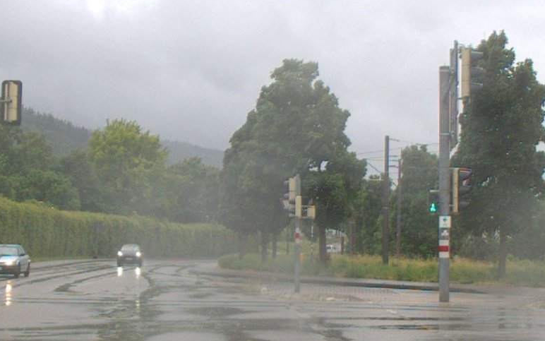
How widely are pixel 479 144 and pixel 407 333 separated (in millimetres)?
26881

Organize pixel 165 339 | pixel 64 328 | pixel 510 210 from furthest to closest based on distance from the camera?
pixel 510 210 > pixel 64 328 > pixel 165 339

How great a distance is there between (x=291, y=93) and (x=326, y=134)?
8.15 feet

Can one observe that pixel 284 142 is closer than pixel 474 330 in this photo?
No

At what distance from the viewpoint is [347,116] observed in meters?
53.7

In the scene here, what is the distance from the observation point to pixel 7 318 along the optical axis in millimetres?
20937

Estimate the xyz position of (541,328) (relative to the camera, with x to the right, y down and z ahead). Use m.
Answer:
(4.83, 2.72, 20.64)

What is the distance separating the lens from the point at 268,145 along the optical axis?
171ft

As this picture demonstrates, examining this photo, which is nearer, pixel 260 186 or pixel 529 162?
pixel 529 162

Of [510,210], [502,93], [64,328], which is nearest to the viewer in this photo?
[64,328]

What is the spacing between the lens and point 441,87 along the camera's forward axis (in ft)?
102

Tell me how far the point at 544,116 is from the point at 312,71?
39.8ft

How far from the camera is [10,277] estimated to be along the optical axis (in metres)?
47.9

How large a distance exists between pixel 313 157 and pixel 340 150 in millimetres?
1798

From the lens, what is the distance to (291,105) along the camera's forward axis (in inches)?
2054

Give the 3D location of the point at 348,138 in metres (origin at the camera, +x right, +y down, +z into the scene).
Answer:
(3.55, -1.41, 53.69)

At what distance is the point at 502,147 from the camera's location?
44.5 m

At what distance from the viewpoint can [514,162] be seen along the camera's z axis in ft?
146

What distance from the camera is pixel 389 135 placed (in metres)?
63.7

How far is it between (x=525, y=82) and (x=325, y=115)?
1108cm

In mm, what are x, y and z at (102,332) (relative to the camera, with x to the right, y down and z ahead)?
(-2720, 2477, 18119)

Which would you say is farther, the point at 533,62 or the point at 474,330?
the point at 533,62

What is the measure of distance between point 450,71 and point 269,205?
22633 mm
